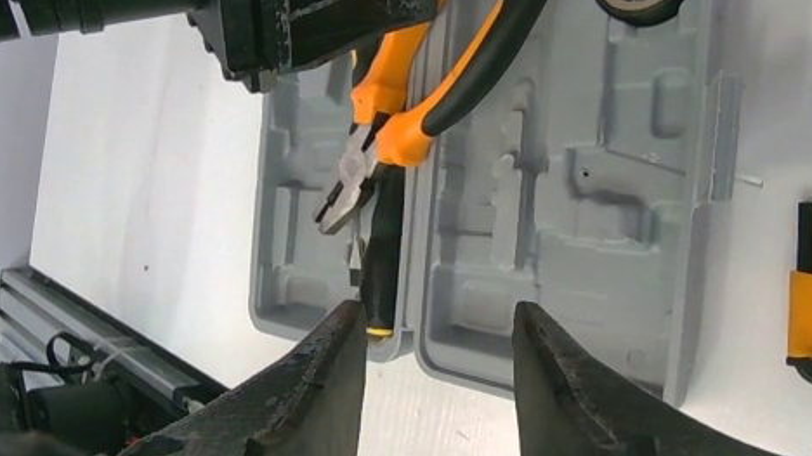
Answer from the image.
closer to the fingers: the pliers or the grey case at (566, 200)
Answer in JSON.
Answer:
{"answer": "grey case"}
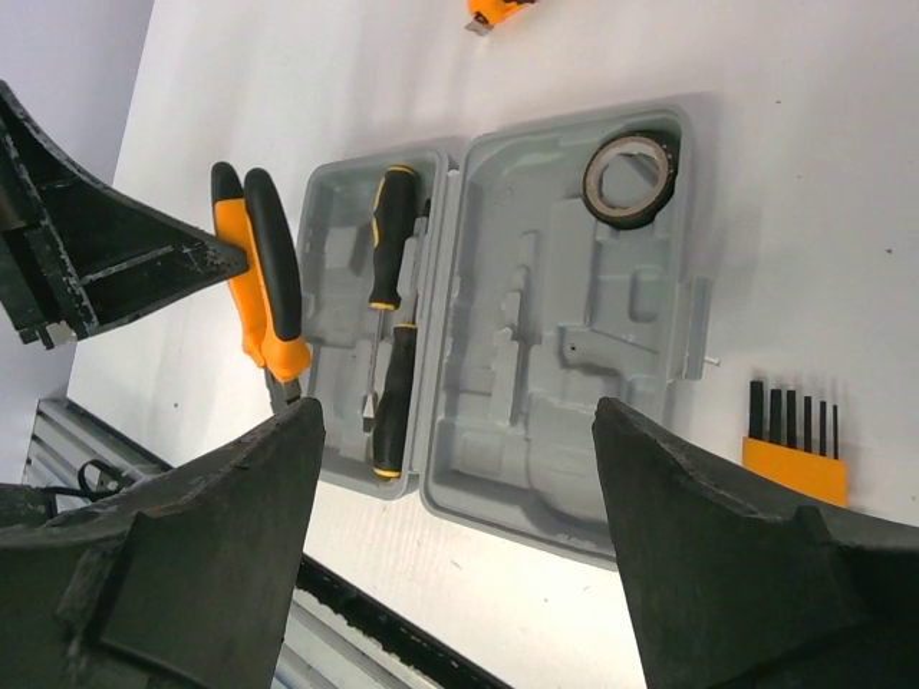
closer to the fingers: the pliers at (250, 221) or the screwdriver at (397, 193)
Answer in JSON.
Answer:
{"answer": "pliers"}
